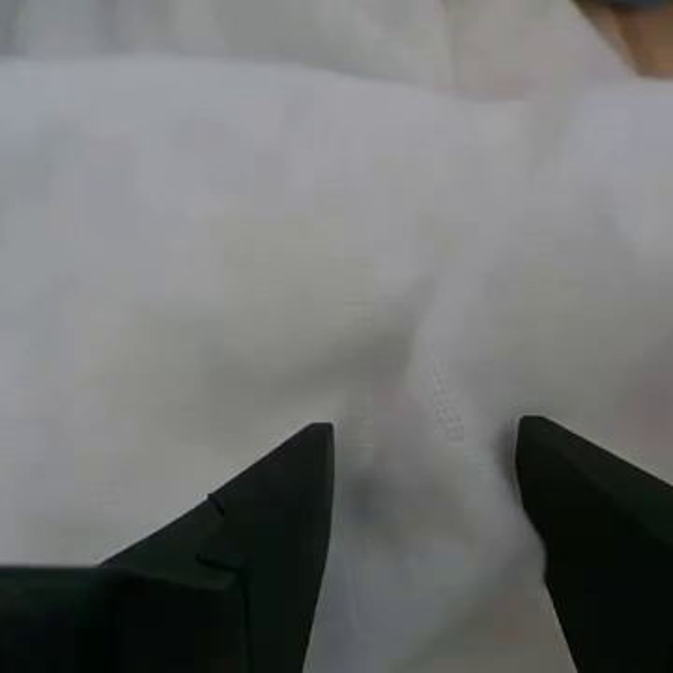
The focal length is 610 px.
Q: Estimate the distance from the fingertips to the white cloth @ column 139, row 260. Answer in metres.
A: Approximately 0.080 m.
